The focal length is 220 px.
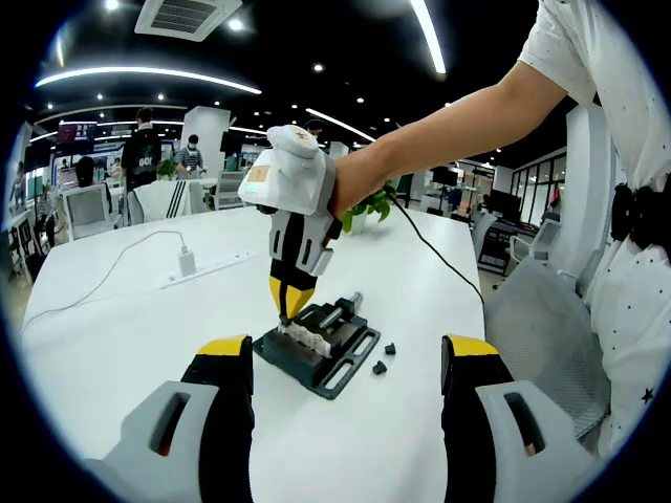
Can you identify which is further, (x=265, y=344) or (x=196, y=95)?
(x=196, y=95)

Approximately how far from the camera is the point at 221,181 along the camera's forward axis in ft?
9.270

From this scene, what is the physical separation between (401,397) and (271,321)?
9.22 inches

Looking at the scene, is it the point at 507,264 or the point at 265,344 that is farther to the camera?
the point at 507,264

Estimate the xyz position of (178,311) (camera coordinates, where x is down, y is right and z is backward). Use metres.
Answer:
(0.119, -0.290, -0.297)

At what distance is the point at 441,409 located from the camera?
0.200m

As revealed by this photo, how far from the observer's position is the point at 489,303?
0.433 metres

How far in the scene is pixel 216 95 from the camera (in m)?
3.917

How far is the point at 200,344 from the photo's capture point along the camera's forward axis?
9.78 inches

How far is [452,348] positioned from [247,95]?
6.053 meters

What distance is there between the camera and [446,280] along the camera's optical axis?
22.92 inches

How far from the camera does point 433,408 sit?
0.664 ft

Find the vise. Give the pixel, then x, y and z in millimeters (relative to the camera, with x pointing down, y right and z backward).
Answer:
[333,349], at (131, -12, -254)

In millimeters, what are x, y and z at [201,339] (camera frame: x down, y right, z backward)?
(141, -211, -259)

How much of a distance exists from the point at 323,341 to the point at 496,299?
0.411 m

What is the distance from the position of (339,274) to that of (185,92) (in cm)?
597.6

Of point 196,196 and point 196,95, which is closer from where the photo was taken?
point 196,196

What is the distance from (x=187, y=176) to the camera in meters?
3.054
